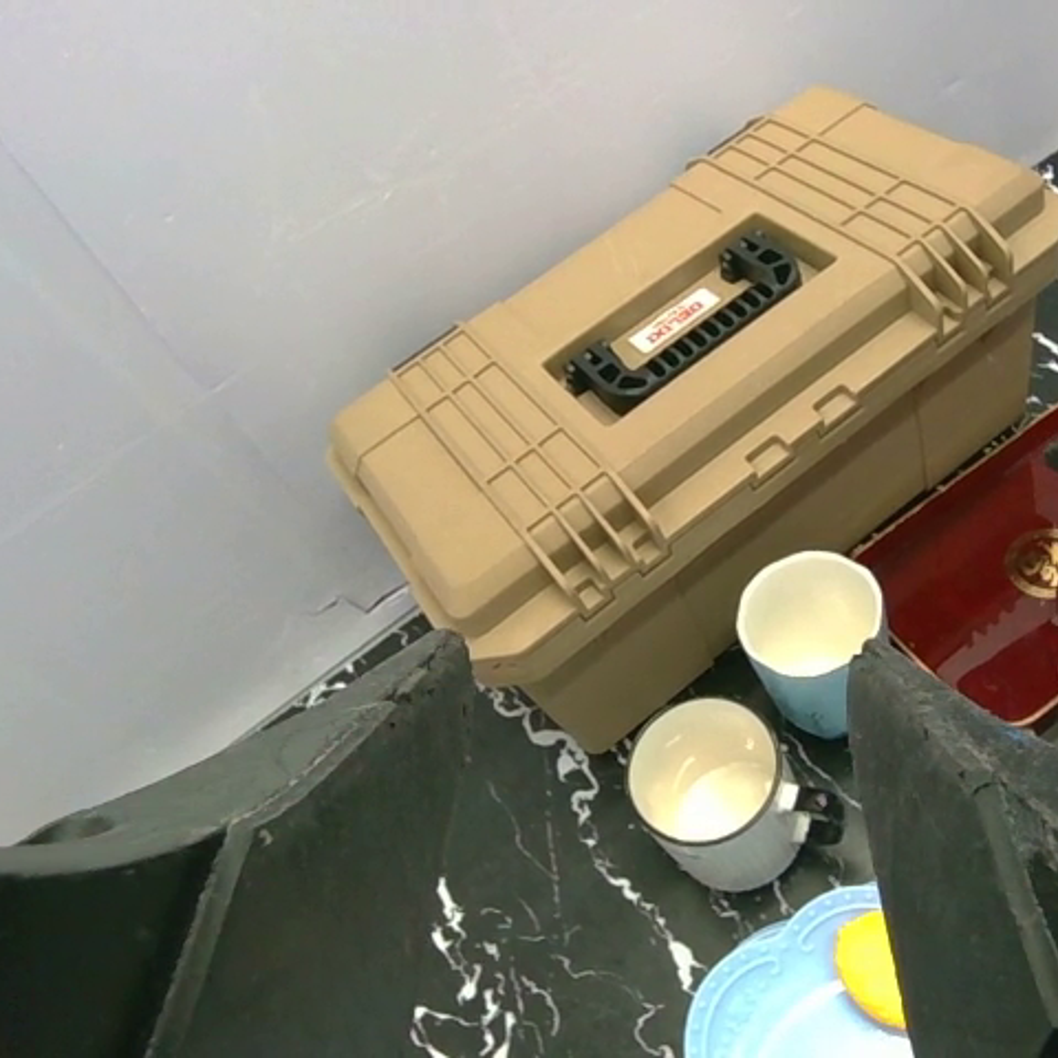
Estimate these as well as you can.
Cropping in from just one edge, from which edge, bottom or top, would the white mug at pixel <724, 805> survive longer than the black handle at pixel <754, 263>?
top
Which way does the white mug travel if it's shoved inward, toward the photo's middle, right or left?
left
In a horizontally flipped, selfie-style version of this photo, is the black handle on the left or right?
left
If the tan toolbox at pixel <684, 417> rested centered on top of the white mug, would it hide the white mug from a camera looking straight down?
yes
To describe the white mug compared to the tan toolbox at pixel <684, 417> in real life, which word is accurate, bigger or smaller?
smaller
